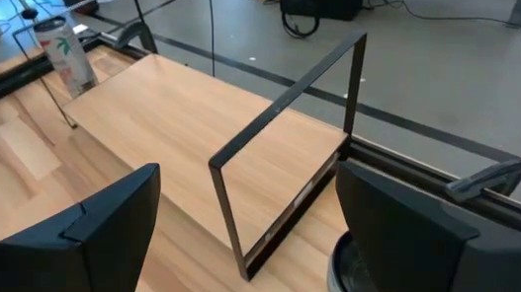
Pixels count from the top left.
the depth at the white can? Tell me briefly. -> The depth at the white can is 51.1 centimetres.
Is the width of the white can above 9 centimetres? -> Nope.
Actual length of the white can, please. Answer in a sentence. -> The object referred to as the white can is roughly 12.8 centimetres long.
